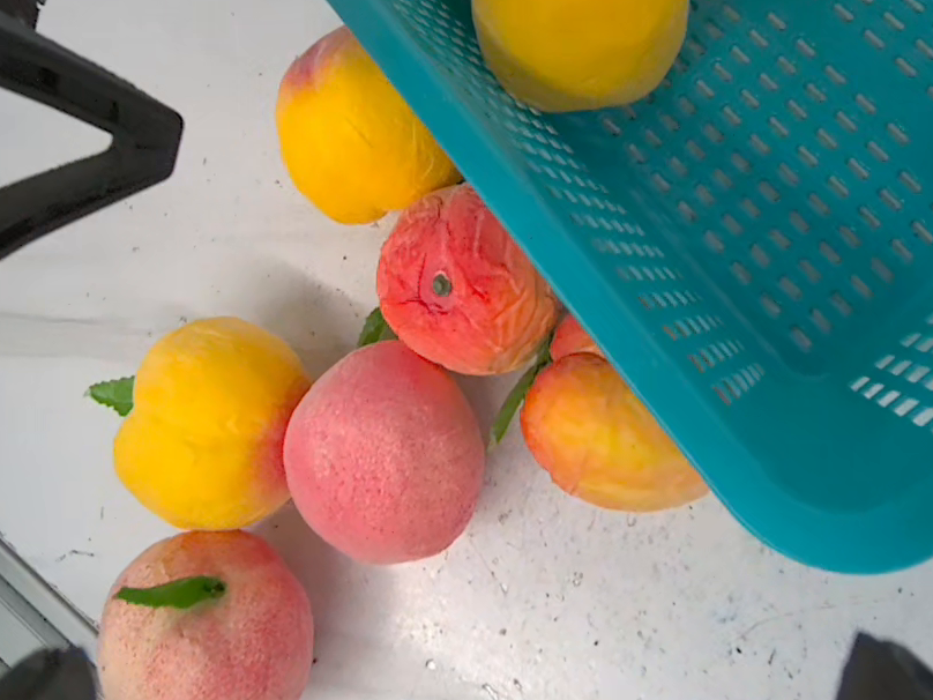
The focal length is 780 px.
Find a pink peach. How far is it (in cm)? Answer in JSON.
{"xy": [385, 449], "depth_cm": 26.5}
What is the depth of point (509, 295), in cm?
25.7
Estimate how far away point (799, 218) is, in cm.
29.3
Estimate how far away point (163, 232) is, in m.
0.40
